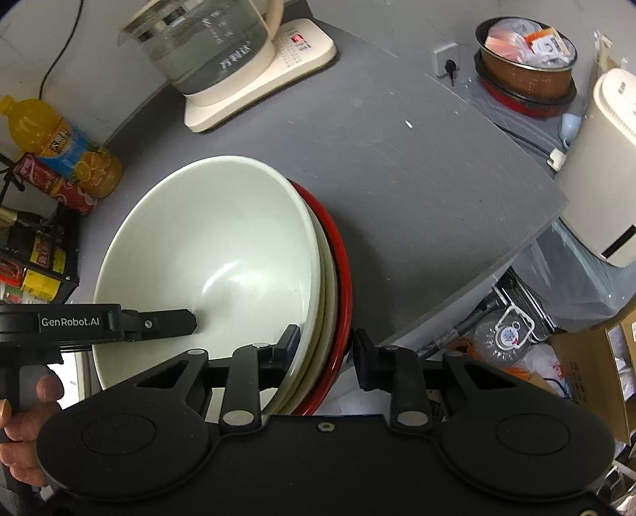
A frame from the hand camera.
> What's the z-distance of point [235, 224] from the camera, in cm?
around 17.3 cm
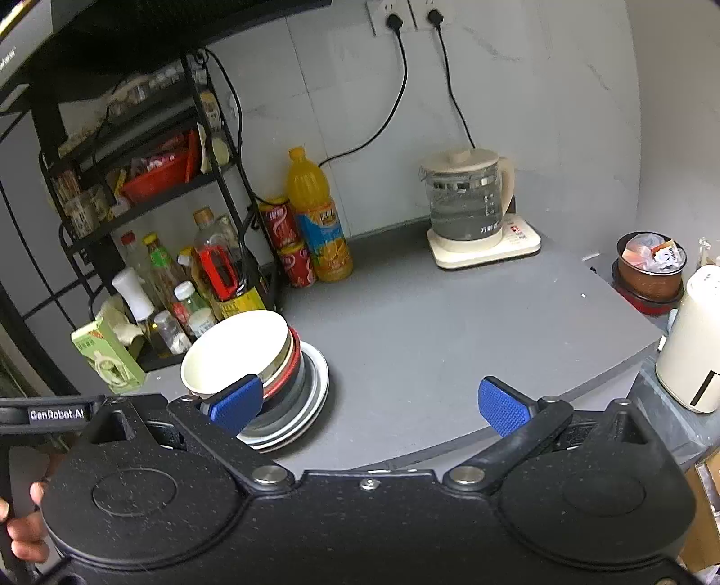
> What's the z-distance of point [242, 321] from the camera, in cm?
around 43.1 cm
